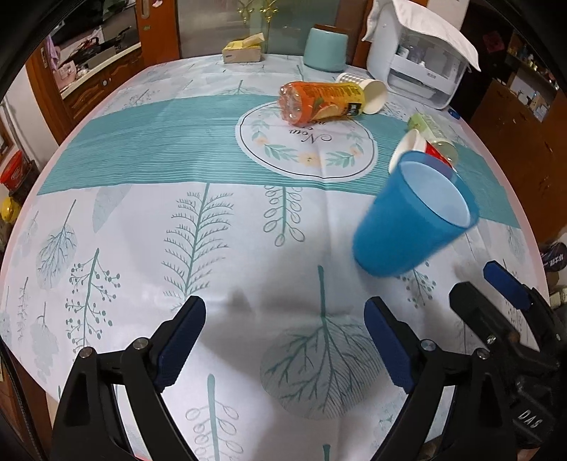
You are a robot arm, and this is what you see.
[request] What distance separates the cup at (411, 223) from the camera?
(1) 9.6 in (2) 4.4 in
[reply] 2
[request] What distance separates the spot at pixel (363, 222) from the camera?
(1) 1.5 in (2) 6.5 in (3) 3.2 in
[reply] 2
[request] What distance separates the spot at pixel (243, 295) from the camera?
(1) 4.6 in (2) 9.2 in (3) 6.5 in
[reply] 3
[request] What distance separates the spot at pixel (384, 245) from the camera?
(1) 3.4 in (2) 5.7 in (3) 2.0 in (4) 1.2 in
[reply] 2
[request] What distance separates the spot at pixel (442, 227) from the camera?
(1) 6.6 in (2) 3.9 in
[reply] 2
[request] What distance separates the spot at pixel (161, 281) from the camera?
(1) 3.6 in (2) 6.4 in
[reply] 2
